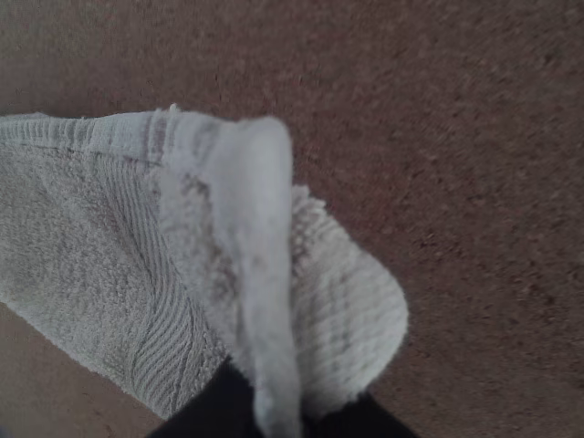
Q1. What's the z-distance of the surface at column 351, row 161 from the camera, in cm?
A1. 11.8

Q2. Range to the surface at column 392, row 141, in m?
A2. 0.112

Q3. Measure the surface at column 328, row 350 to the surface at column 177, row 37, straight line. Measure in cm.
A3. 10.3

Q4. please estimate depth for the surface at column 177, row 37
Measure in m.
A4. 0.135

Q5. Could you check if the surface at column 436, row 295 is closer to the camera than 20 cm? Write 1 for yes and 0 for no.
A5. 1

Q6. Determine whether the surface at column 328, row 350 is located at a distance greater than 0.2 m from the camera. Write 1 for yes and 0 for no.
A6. 0

